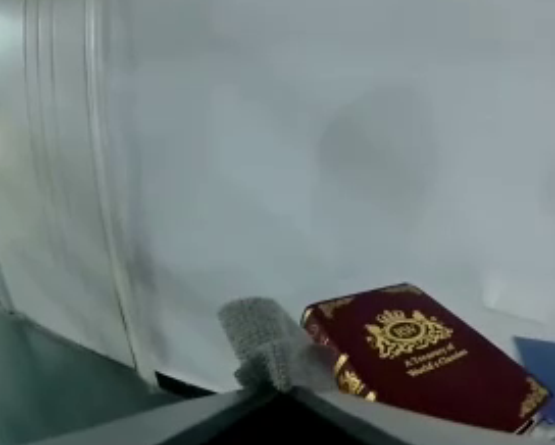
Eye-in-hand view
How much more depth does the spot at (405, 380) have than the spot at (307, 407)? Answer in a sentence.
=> The spot at (405, 380) sits 143 millimeters further back.
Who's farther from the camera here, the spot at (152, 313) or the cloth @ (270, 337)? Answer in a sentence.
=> I think the spot at (152, 313).
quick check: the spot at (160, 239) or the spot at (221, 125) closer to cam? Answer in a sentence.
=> The closer one is the spot at (221, 125).
